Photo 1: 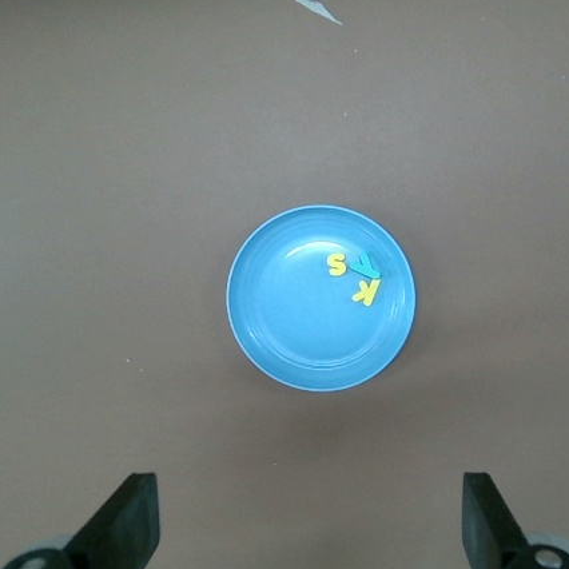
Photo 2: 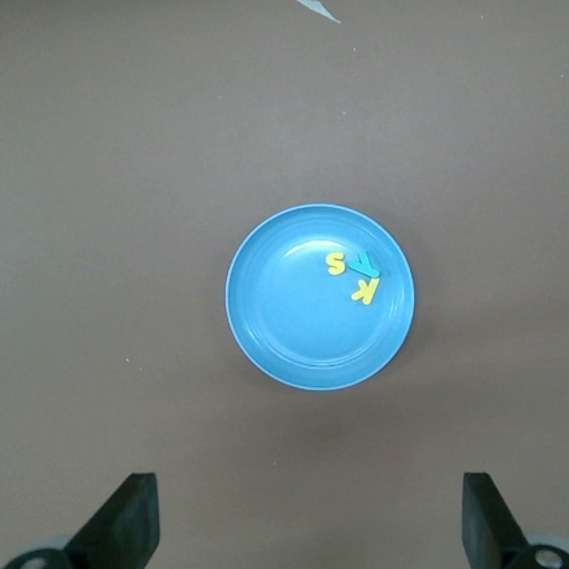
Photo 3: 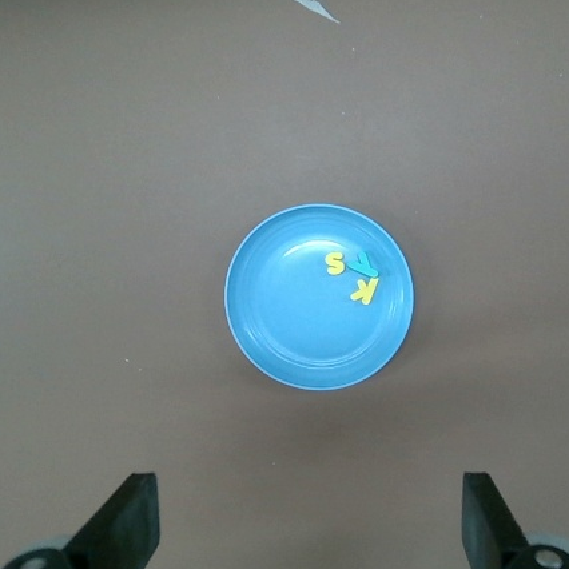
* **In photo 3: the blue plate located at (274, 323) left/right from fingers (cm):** 6.6 to the left
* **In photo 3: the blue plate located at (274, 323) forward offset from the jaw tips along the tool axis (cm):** 39.8
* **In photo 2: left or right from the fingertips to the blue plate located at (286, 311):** left
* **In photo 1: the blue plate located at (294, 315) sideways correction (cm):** 4.5 to the left
